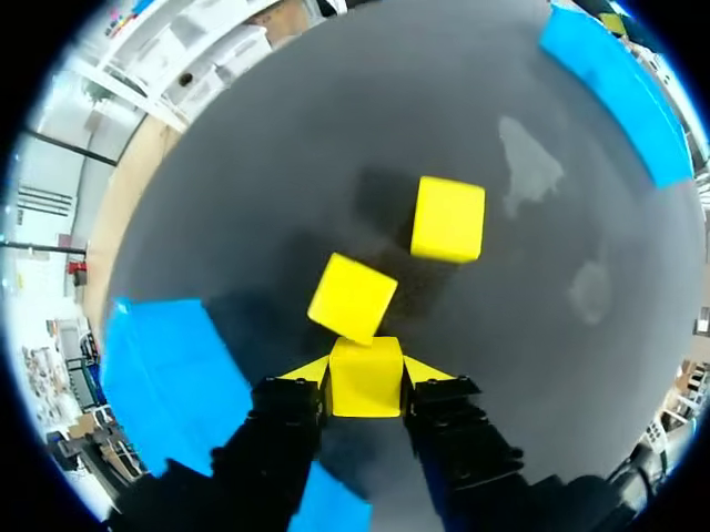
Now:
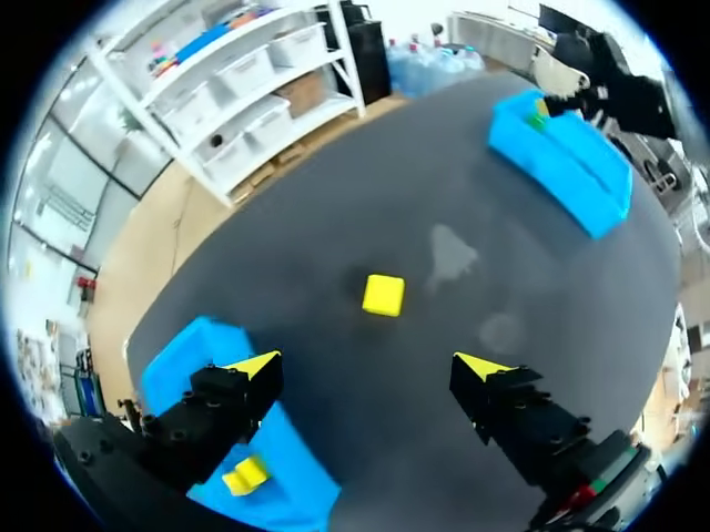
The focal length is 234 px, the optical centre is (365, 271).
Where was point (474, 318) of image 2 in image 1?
[567, 266]
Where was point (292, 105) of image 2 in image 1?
[269, 32]
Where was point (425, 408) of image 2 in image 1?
[496, 406]
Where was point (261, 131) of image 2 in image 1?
[236, 61]
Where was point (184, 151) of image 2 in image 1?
[152, 98]
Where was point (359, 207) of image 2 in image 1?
[377, 85]
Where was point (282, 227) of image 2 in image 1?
[249, 128]
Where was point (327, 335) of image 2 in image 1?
hidden
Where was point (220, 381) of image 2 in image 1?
on the gripper
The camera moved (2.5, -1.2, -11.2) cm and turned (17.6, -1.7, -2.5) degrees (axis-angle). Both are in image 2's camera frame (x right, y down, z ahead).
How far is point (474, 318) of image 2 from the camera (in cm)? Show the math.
Same point in image 1: (567, 266)
Lens distortion: too large to triangulate
Depth by eye ≈ 21.2 cm
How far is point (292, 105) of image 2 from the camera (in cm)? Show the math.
Same point in image 1: (269, 32)
Lens distortion: too large to triangulate
Depth by eye ≈ 117.6 cm
